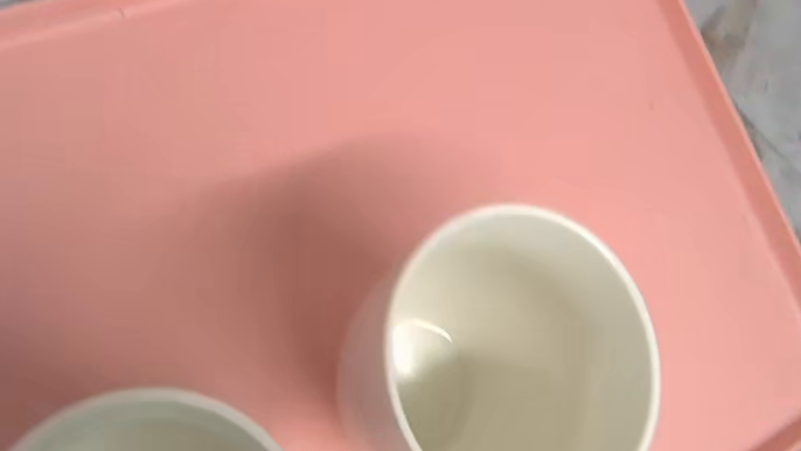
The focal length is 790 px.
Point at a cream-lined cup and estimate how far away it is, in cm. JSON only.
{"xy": [499, 362], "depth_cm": 29.4}
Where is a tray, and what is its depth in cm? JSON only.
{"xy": [102, 187], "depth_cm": 28.7}
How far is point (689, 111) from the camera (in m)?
0.38
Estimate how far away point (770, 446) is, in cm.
34.6
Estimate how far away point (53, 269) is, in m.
0.28
